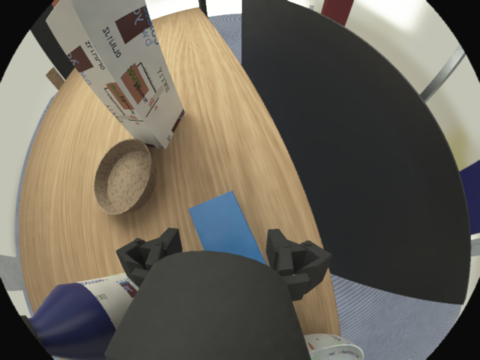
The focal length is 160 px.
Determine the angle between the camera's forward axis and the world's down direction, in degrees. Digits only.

19

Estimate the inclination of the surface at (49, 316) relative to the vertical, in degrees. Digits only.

30

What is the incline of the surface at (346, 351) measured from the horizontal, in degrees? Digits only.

70

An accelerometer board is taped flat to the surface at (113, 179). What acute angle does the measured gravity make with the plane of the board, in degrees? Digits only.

90

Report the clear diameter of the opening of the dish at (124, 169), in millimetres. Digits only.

99

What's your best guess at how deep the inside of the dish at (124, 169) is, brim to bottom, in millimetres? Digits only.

23

